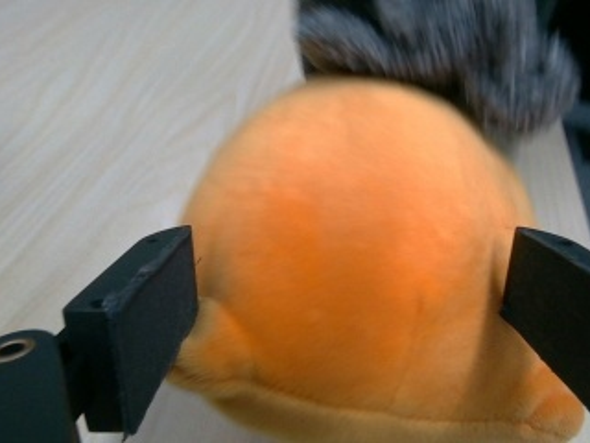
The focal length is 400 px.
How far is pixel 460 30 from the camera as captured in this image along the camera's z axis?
0.360 ft

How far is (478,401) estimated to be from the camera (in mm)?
87

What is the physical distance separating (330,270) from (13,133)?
0.870 ft

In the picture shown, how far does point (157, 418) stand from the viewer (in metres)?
0.16

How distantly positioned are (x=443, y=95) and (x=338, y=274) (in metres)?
0.07

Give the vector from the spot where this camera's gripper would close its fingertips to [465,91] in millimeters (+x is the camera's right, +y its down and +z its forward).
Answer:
(36, -41, 7)

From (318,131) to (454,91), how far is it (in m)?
0.05

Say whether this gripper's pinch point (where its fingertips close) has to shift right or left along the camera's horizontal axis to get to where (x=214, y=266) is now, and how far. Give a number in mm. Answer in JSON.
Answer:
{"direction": "left", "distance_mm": 35}

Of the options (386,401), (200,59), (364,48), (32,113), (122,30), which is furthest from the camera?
(122,30)

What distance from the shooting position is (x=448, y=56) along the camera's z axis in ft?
0.37

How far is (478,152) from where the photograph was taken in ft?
0.34

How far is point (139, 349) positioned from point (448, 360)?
63mm

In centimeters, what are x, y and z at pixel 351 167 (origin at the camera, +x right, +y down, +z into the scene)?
(1.4, -1.3, 9.7)

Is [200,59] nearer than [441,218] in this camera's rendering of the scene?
No

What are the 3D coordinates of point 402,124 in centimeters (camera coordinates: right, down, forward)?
(2.7, -2.5, 10.0)

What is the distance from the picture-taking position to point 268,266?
94 millimetres

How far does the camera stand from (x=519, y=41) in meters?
0.11

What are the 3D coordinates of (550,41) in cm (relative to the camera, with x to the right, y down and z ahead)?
(7.5, -5.3, 11.4)

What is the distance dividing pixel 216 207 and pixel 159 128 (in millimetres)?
188

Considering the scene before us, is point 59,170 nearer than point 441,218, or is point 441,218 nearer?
point 441,218

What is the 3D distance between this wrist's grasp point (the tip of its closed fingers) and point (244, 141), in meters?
0.04

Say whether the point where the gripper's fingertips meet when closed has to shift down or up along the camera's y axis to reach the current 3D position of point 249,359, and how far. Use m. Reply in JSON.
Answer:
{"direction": "down", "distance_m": 0.030}

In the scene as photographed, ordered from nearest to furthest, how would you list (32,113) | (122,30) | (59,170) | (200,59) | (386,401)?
(386,401)
(59,170)
(32,113)
(200,59)
(122,30)

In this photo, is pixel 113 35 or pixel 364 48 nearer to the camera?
pixel 364 48

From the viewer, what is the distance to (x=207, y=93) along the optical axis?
295 millimetres

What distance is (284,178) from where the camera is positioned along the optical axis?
101 millimetres

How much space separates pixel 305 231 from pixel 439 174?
3.6 cm
